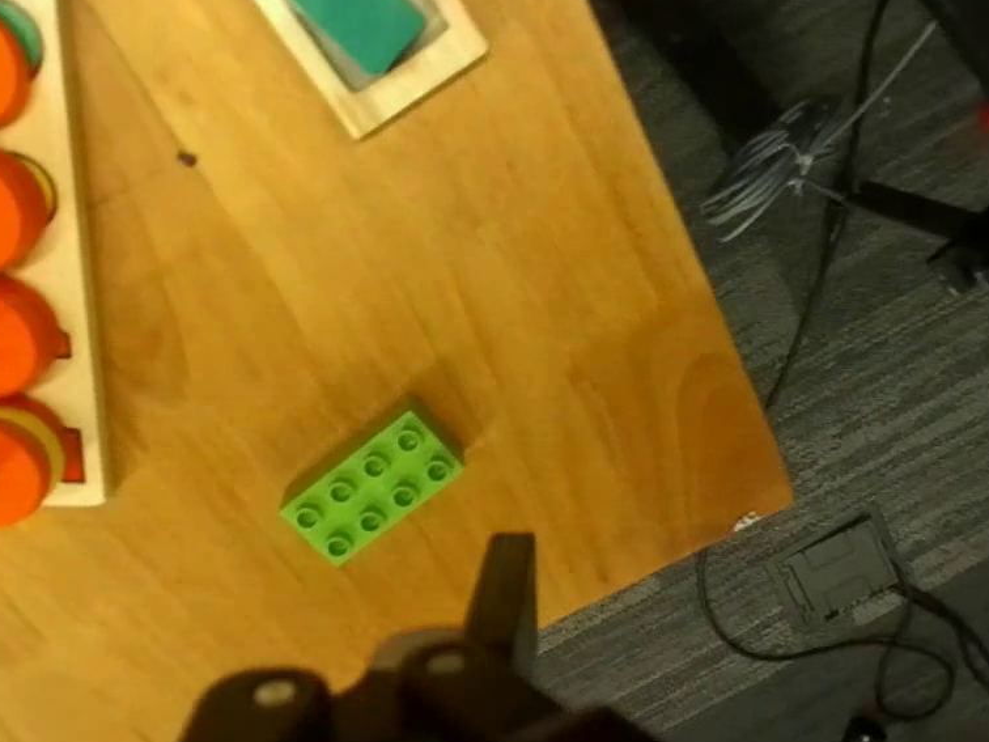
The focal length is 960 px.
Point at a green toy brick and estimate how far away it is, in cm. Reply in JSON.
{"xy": [372, 488], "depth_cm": 35.5}
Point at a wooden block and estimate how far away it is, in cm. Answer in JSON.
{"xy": [72, 278], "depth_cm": 31.6}
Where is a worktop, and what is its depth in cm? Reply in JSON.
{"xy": [585, 295], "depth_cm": 36.2}
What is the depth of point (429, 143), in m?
0.332
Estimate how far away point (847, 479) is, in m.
1.421
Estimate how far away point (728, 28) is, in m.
1.127
